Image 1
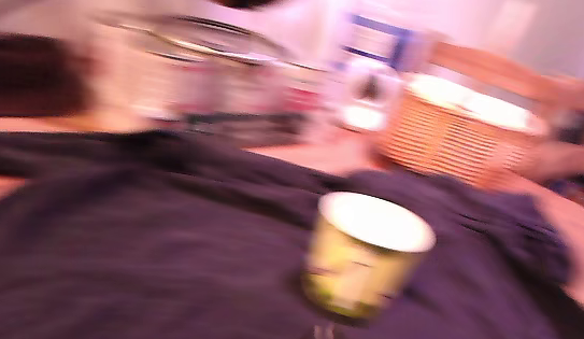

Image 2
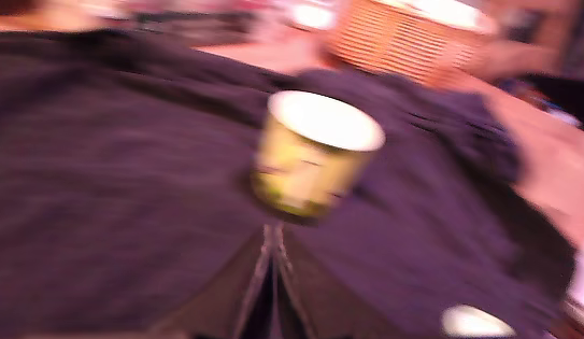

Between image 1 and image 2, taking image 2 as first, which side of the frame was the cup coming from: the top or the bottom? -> the top
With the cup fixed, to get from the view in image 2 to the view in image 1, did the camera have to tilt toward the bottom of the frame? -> no
